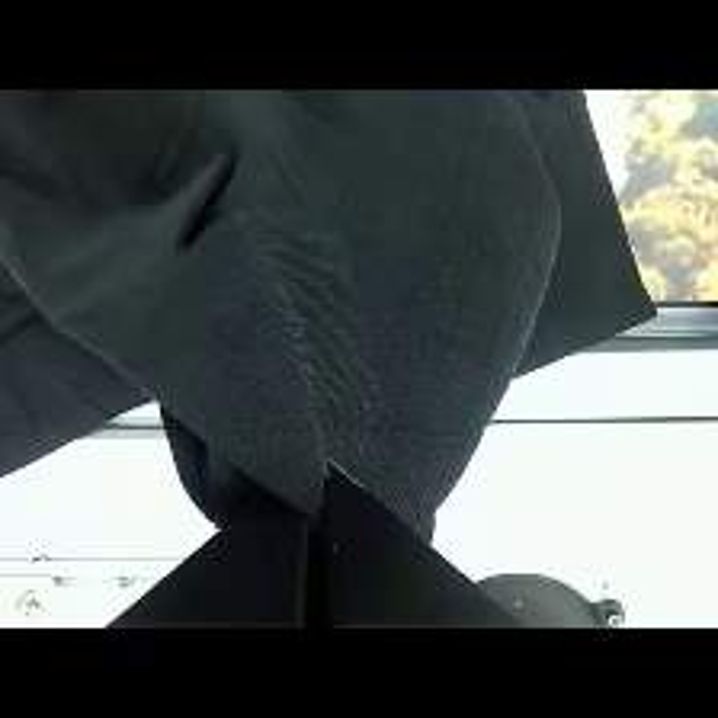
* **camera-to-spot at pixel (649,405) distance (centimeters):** 41.2
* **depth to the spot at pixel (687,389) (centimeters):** 40.8
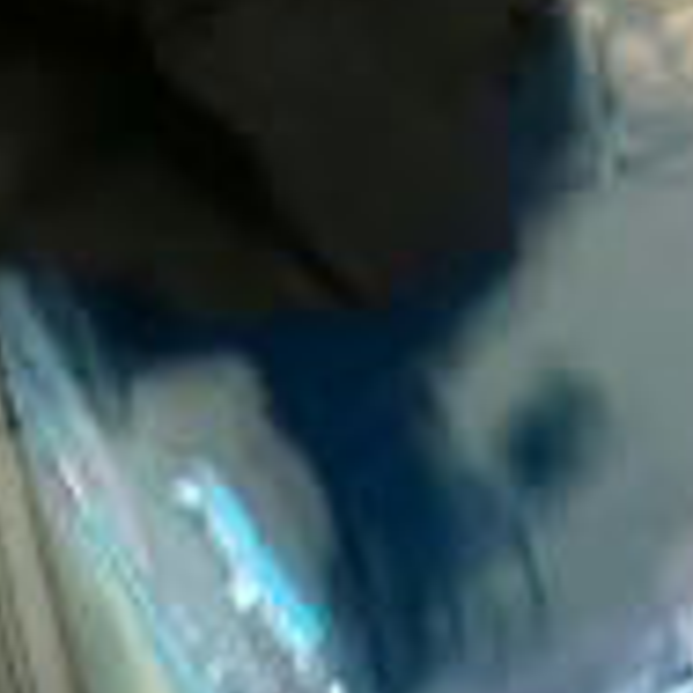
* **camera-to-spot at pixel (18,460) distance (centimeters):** 59.4
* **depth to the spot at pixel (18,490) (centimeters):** 58.6
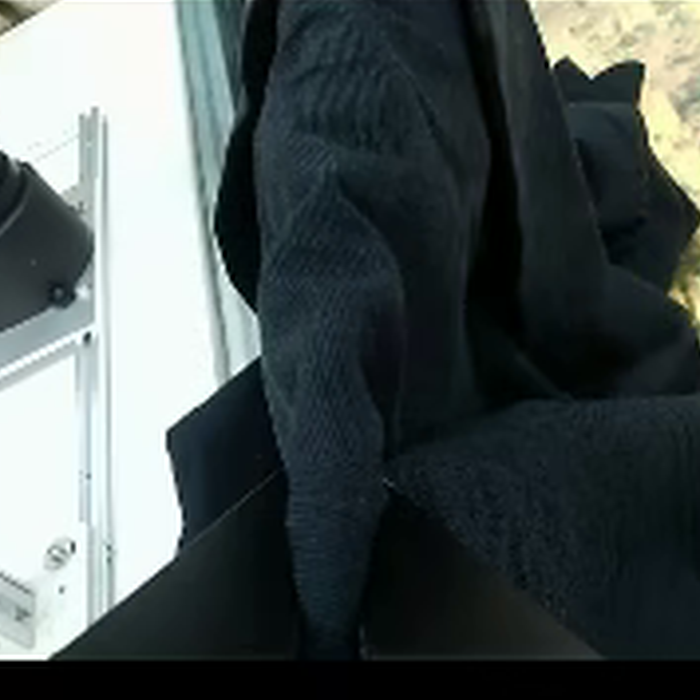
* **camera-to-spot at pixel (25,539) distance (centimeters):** 55.8
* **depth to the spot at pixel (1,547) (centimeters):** 56.4
